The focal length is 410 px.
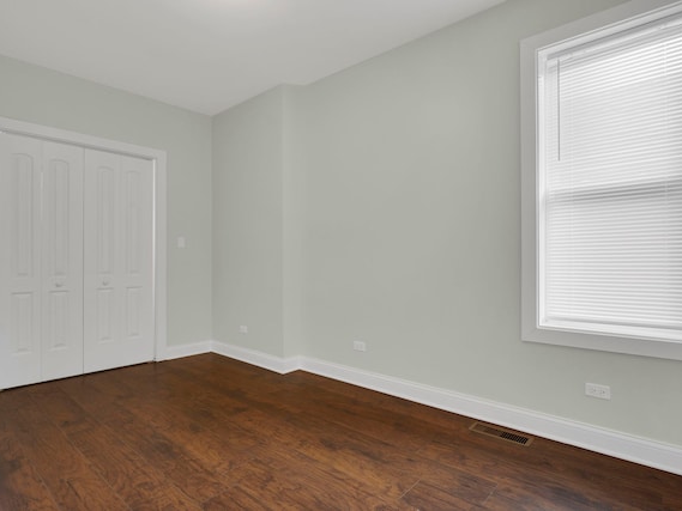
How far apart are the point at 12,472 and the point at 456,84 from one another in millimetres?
3716

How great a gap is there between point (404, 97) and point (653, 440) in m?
2.86

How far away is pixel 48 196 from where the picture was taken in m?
3.82

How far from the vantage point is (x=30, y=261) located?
372 cm

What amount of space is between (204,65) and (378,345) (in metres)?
3.00

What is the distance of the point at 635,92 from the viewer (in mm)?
2374

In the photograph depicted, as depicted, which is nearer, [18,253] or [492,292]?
[492,292]

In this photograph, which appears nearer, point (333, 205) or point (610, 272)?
point (610, 272)

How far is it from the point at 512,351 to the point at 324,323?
1834 mm

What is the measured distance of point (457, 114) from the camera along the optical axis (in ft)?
9.96

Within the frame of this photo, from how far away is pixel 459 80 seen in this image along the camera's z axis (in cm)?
302

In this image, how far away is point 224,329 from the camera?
486 cm

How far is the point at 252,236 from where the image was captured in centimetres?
449

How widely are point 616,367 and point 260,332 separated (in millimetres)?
3188

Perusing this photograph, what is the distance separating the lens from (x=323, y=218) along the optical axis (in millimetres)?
4037

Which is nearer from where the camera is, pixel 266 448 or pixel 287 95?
pixel 266 448

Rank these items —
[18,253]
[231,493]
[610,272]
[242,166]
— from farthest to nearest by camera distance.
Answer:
[242,166]
[18,253]
[610,272]
[231,493]

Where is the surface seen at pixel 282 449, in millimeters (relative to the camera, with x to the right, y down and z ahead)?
(-358, 1185, 2483)

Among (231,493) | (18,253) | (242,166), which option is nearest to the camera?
(231,493)

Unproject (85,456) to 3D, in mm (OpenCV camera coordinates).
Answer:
(-1497, 1181, 2396)

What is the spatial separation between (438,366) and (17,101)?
14.1 ft

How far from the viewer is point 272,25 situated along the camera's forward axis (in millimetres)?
3127

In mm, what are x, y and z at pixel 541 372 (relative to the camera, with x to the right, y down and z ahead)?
(1306, 766, 2643)
